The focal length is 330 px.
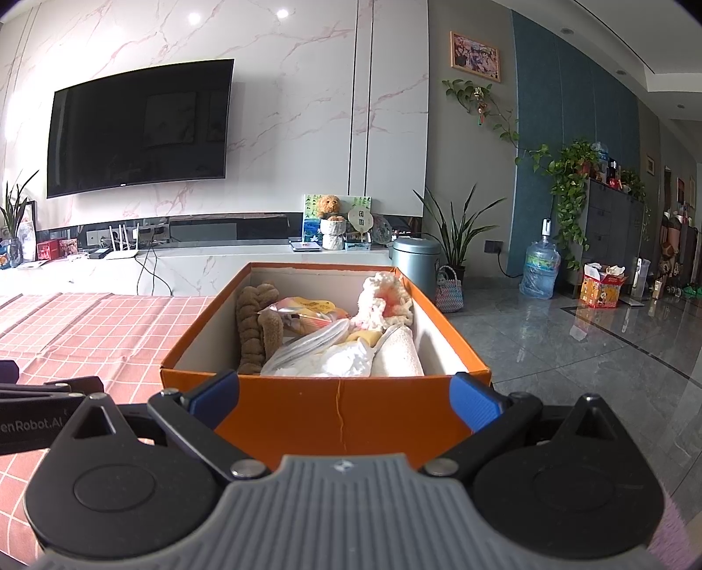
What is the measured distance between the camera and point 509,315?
170.6 centimetres

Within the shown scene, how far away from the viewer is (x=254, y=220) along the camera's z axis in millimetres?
1748

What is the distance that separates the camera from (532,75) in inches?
68.06

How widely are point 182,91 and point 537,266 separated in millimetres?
2418

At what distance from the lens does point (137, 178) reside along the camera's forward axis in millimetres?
1395

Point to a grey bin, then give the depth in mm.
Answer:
(415, 263), 1519 mm

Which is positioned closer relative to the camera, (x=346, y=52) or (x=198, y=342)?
(x=198, y=342)

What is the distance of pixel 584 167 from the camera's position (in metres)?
1.787

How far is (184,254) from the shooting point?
1.486m

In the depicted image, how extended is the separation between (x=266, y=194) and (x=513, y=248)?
5.603 feet

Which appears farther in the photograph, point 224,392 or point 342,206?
point 342,206

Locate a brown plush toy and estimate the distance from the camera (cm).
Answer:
(257, 329), 34.4 cm

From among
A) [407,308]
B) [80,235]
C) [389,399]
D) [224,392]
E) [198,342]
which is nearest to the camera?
[224,392]

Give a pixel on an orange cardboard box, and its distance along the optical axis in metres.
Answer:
[338,412], 0.188 metres

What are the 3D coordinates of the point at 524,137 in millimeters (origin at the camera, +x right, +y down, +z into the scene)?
(1249, -1116, 1877)

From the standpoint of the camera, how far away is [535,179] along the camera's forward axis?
1991mm

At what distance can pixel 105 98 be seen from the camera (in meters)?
1.178

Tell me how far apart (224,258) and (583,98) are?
2994 millimetres

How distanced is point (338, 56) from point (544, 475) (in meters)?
2.019

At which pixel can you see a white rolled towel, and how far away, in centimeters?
(397, 358), 27.1 centimeters

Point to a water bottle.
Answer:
(540, 270)

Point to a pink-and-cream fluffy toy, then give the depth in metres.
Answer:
[382, 303], 0.350 metres

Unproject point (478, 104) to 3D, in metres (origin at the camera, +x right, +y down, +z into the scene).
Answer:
(0.859, -1.252, 1.758)
